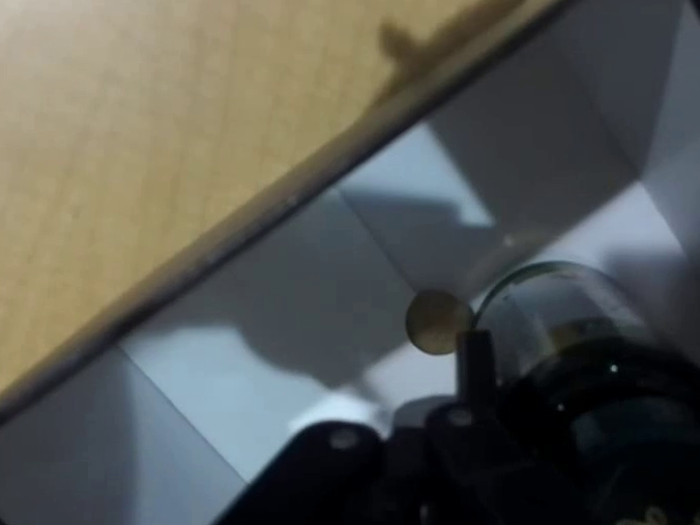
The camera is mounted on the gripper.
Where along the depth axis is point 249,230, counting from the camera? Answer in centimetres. 12.0 cm
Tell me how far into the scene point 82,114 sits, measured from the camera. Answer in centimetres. 21.6 cm
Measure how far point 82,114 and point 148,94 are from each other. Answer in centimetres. 1.8 cm
